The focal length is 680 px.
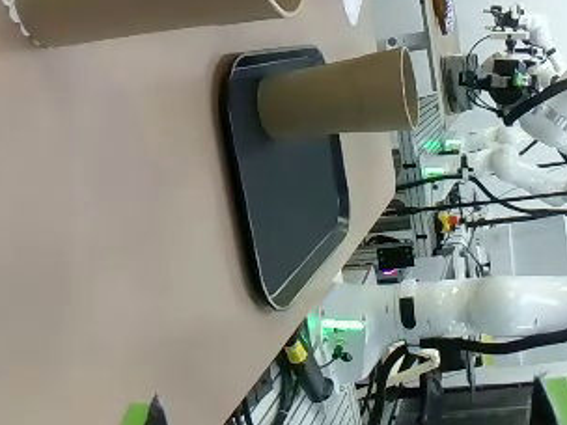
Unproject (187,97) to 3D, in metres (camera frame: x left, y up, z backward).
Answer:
(0.084, 0.099, -0.579)

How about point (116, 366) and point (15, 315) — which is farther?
point (116, 366)

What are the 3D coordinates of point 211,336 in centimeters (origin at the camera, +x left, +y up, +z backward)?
(6.4, -10.8, -58.4)

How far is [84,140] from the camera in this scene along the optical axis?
434 mm

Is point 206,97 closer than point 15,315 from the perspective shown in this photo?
No

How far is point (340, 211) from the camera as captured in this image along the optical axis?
99.9 cm

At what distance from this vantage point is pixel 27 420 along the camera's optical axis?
1.163 feet

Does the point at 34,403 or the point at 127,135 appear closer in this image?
the point at 34,403

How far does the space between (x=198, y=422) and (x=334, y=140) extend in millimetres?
555

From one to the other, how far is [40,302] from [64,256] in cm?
3.7

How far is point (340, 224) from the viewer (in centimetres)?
98.6

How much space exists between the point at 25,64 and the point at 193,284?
249 mm

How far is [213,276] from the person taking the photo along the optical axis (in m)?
0.598

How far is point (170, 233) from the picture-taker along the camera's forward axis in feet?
1.759

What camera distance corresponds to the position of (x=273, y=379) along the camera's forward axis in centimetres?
103.4

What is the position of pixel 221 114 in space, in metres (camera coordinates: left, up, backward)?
(0.060, 0.092, -0.638)

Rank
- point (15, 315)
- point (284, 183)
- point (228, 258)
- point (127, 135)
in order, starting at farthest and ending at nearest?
point (284, 183), point (228, 258), point (127, 135), point (15, 315)

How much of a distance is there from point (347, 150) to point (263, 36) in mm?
355

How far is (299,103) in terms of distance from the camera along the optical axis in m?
0.659

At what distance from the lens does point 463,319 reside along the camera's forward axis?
3.658ft

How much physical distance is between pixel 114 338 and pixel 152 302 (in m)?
0.056

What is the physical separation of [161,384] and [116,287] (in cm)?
9.1

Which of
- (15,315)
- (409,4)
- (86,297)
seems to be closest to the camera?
(15,315)
